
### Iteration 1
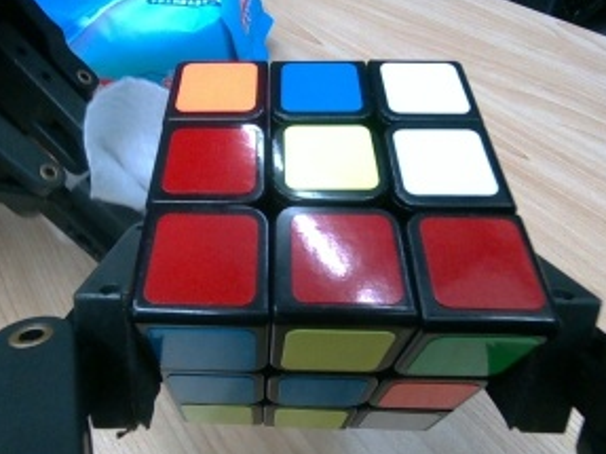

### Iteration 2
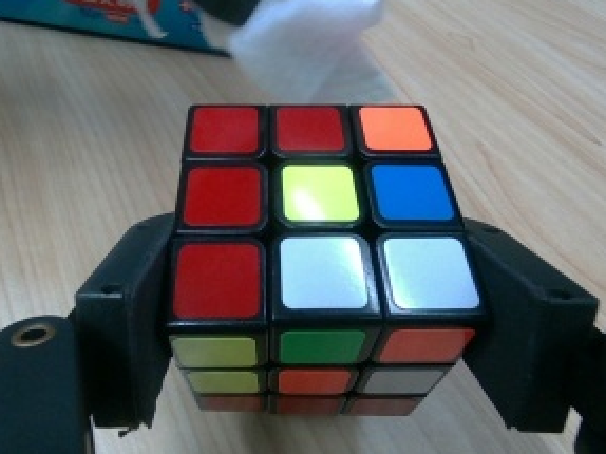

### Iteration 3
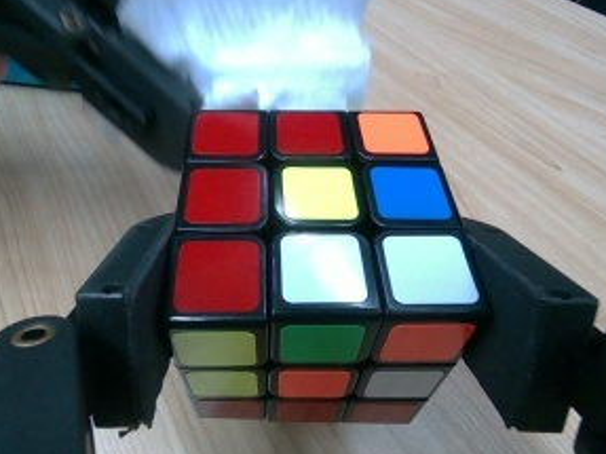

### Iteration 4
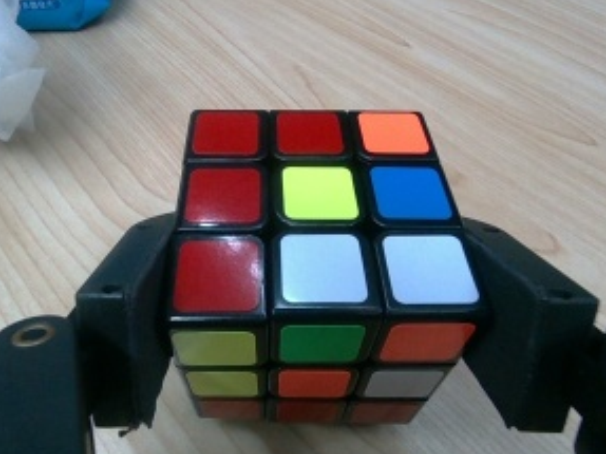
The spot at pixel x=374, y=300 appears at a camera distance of 7.0 centimeters.
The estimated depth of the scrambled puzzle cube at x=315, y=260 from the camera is 7.4 centimeters.
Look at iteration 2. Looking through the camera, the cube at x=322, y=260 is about 7.4 centimeters away.
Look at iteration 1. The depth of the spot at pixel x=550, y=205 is 24.2 centimeters.
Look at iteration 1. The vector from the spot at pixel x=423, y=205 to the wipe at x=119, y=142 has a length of 8.6 centimeters.
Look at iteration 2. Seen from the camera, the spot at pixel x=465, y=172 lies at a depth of 21.8 centimeters.
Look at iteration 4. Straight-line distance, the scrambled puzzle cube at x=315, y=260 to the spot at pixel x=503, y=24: 24.5 centimeters.
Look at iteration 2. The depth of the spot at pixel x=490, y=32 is 29.9 centimeters.
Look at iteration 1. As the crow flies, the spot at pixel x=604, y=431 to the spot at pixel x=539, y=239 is 17.8 centimeters.
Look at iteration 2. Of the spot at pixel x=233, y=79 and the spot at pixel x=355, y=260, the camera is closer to the spot at pixel x=355, y=260.
